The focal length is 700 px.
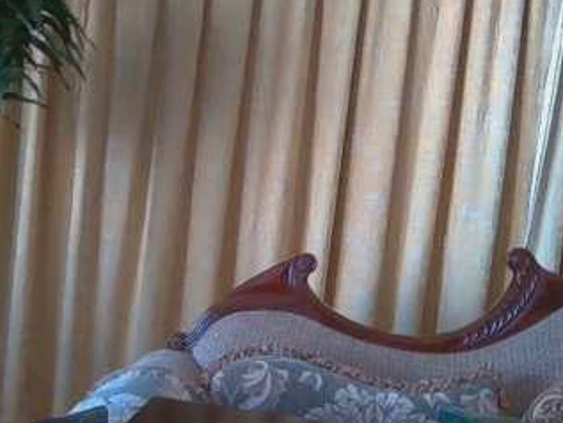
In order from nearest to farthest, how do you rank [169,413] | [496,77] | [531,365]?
1. [169,413]
2. [531,365]
3. [496,77]

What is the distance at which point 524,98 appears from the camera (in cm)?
236.8

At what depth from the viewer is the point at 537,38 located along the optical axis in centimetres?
236.5

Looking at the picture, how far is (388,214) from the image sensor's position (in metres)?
2.396

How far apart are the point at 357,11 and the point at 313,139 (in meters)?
0.447

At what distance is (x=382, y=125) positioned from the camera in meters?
2.390

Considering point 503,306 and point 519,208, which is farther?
point 519,208

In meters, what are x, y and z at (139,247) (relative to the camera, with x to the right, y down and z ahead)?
(-0.515, 0.133, 2.506)

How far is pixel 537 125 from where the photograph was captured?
7.748 feet

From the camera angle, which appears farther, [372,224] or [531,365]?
[372,224]

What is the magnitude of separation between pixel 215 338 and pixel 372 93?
1.043m

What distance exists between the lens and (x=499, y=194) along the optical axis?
235.4 cm

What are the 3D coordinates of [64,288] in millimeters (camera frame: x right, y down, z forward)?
(-778, 278, 2455)

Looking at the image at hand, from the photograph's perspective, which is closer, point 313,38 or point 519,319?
point 519,319

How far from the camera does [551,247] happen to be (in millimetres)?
2359

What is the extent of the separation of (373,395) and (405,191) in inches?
37.32

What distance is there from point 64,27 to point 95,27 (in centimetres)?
48.3

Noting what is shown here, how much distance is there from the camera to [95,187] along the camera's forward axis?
8.107ft

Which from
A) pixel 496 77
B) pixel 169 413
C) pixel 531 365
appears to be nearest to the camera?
pixel 169 413

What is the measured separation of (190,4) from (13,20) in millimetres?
820

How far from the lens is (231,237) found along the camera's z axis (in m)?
2.478

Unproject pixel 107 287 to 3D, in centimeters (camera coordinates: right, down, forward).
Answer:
(-62.8, 27.3, 247.7)

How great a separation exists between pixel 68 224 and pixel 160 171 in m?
0.383
